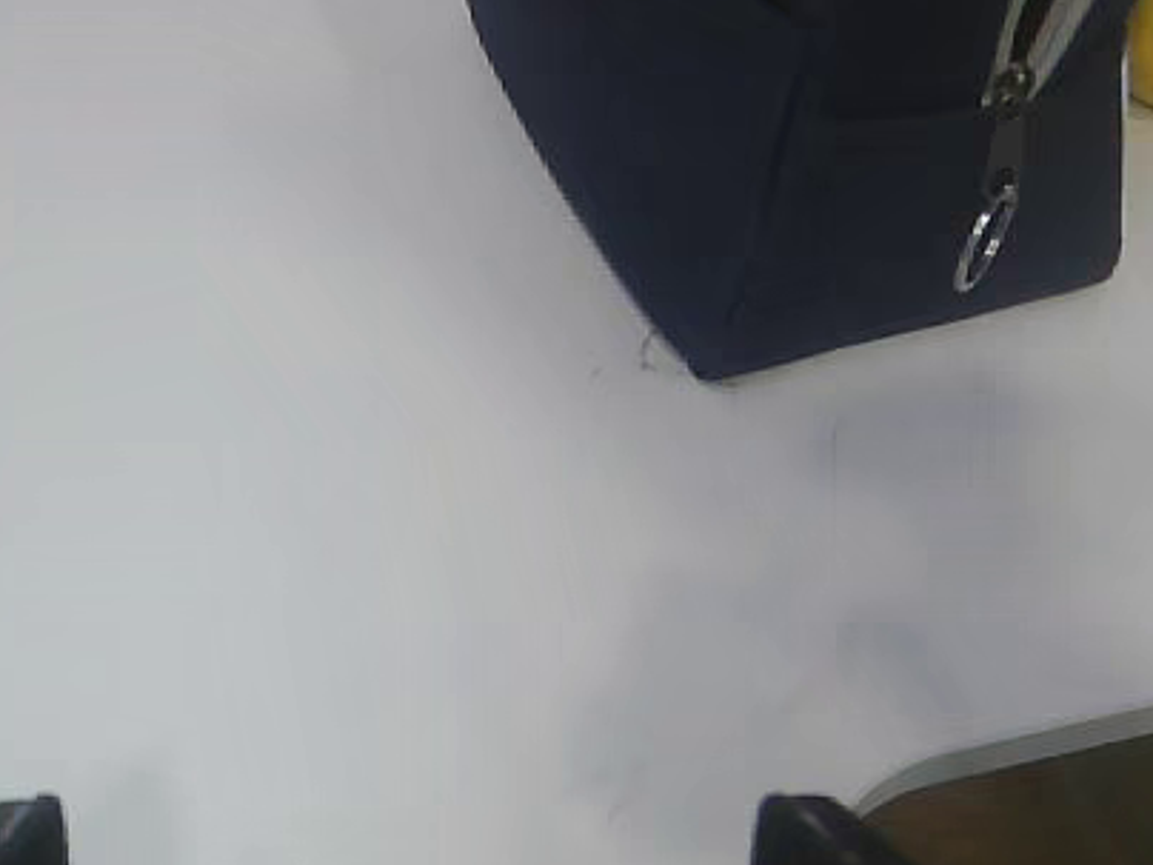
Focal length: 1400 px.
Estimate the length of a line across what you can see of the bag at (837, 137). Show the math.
True size ≈ 18.6 cm
Opposite edges: (529, 137), (1123, 137)
Size in the image = 1123 - 529 = 594 px
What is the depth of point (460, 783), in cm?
36.5
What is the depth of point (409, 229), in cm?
49.2
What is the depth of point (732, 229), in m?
0.386
